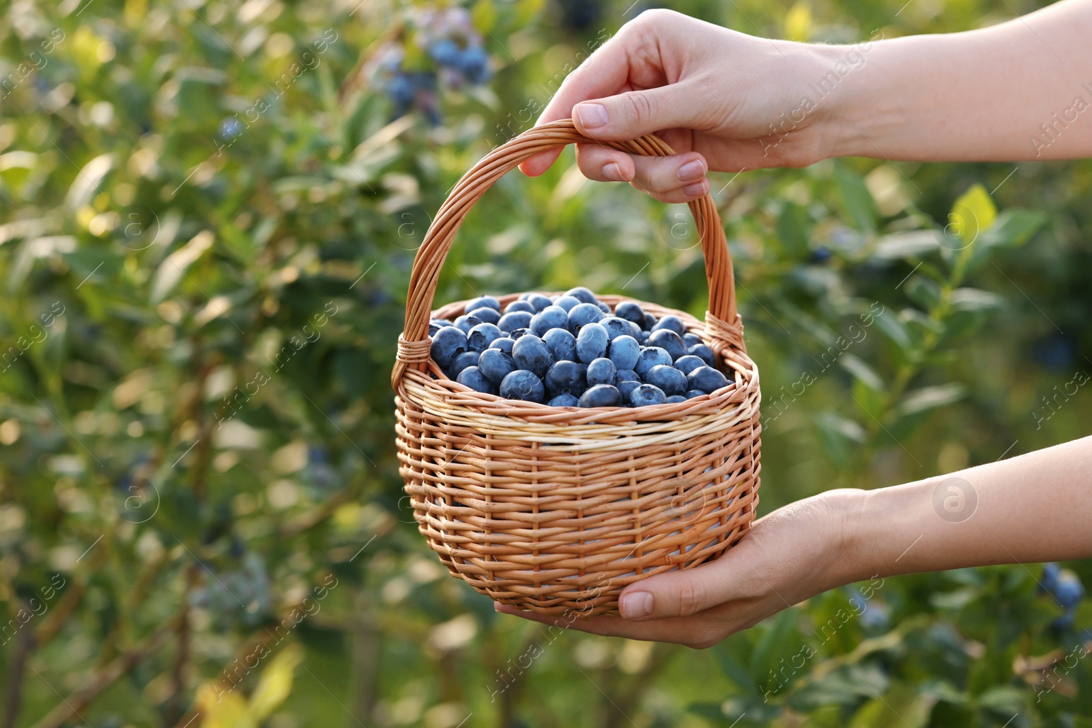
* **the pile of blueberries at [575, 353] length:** 14.2 cm
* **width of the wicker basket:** 16.8 cm
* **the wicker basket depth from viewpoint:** 57.1 cm
